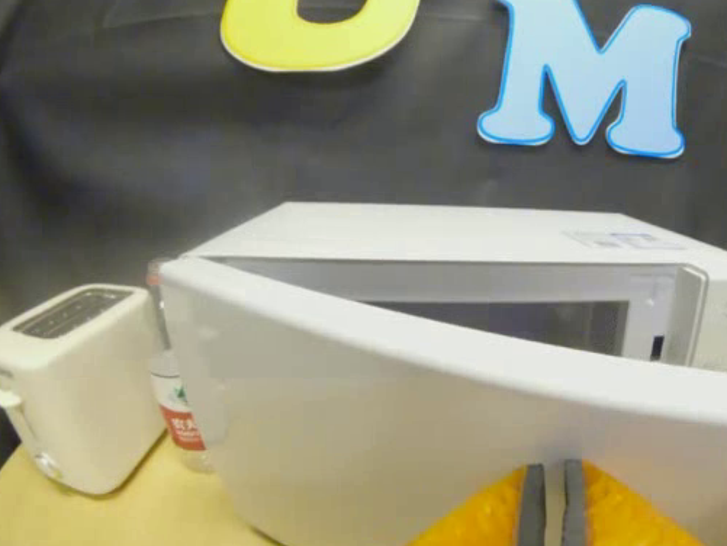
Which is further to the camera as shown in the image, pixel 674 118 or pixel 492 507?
pixel 674 118

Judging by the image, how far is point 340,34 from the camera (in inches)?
23.79

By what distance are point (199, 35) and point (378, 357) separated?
68.3cm

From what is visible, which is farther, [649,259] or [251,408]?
[649,259]

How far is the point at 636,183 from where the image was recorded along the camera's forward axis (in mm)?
644

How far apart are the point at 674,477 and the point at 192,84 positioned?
2.425 ft

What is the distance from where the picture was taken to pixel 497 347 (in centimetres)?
14.6

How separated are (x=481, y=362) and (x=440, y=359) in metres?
0.013

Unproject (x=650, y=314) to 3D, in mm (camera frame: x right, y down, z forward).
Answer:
(205, 37, 287)

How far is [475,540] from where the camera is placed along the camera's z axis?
0.311 ft

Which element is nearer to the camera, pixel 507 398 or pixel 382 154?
pixel 507 398

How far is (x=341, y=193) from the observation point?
0.668 m

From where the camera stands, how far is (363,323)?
0.560 ft

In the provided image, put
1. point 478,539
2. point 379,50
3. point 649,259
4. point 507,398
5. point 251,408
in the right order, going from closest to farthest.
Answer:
point 478,539, point 507,398, point 251,408, point 649,259, point 379,50

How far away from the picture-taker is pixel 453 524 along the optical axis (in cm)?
10.4

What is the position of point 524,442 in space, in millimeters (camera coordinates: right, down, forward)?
(47, 62, 133)

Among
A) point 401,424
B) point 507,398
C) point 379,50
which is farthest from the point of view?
point 379,50

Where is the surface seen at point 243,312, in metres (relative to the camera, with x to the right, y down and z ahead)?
(-0.054, 0.019, 0.198)

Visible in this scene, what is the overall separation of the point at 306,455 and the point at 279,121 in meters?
0.554

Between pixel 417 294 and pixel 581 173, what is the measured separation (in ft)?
1.641

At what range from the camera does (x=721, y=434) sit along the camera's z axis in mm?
95

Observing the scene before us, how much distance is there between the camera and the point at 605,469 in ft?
0.393

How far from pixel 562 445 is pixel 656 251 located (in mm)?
260
